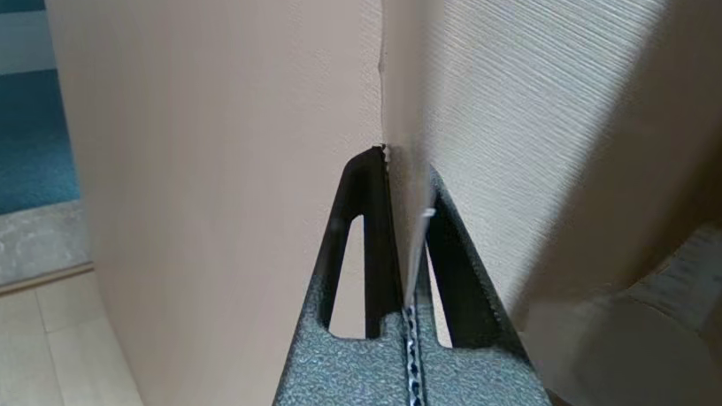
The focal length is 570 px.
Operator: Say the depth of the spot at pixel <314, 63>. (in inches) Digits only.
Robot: 9.2
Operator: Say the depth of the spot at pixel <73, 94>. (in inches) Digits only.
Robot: 32.0
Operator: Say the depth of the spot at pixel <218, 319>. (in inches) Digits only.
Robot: 18.1
